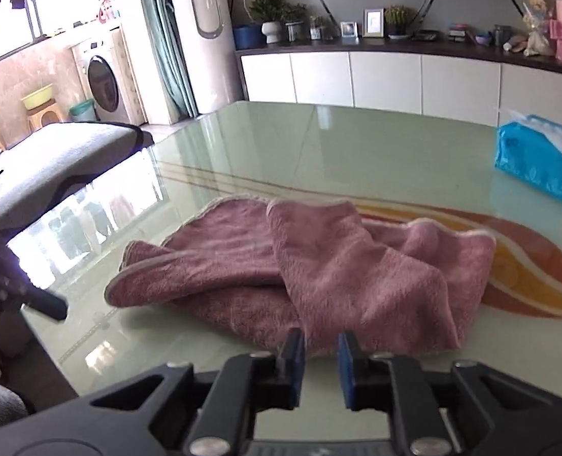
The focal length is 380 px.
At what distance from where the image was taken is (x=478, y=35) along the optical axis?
1544 mm

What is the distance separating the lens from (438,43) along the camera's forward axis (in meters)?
1.569

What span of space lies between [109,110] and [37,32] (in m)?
1.230

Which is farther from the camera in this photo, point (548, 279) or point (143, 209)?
point (143, 209)

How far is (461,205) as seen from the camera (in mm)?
394

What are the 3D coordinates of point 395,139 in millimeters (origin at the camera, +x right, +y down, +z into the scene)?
(177, -142, 563)

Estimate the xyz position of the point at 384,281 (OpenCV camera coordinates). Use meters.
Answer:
(0.077, 0.039, 0.271)

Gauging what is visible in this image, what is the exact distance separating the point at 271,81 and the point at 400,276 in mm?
2123

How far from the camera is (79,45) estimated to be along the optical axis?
276.1 centimetres

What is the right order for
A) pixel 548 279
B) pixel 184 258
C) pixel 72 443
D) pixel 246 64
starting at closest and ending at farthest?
1. pixel 72 443
2. pixel 548 279
3. pixel 184 258
4. pixel 246 64

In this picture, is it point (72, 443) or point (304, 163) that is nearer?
point (72, 443)

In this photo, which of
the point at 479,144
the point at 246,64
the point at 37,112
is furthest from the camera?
the point at 37,112

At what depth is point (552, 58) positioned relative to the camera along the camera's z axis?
4.066ft

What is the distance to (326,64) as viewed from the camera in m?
1.871

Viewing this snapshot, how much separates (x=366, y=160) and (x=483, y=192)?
0.176 metres

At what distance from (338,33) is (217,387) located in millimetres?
2356

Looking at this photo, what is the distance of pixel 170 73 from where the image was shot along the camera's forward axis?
2445mm

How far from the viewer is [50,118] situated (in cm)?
284.4

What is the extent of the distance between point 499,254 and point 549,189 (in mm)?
143

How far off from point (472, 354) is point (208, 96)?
8.181 ft

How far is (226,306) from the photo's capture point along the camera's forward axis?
1.028ft

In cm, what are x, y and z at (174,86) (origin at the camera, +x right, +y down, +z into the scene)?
(-77.2, -100.8, 250.3)
